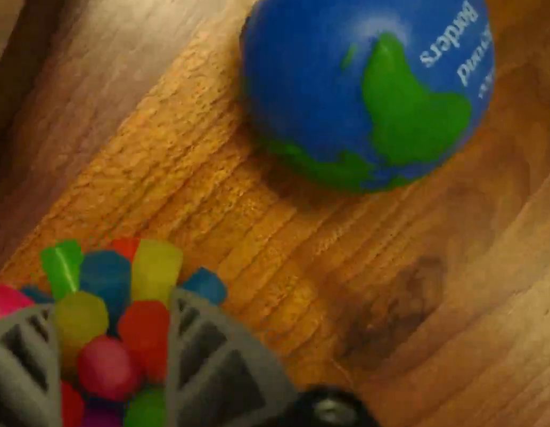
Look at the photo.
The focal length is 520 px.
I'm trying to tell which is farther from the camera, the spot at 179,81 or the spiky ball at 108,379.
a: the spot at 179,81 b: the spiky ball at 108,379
a
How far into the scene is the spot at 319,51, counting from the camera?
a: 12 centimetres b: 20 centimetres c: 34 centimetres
a
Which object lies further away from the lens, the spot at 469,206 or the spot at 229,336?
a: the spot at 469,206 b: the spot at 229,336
a
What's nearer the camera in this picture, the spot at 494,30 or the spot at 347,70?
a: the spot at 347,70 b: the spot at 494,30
a
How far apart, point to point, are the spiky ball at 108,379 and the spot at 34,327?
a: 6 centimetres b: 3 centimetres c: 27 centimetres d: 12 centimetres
b
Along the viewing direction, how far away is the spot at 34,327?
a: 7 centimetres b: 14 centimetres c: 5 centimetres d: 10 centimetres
d
